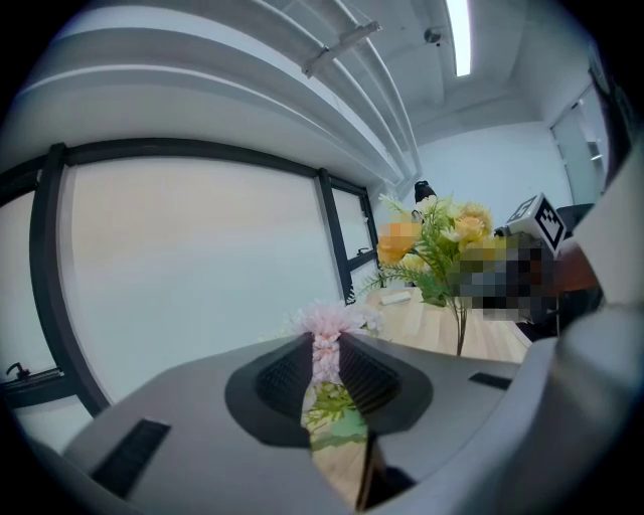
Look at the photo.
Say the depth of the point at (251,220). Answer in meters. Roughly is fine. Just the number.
0.79
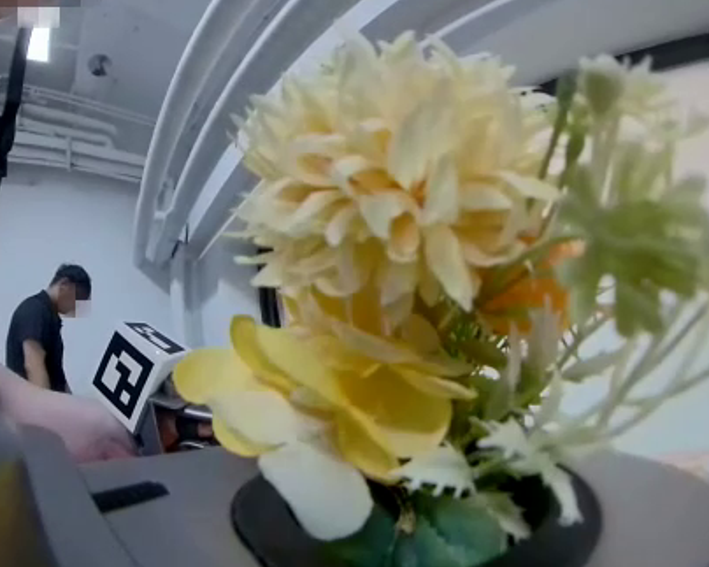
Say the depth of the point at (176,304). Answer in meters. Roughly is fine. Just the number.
2.03
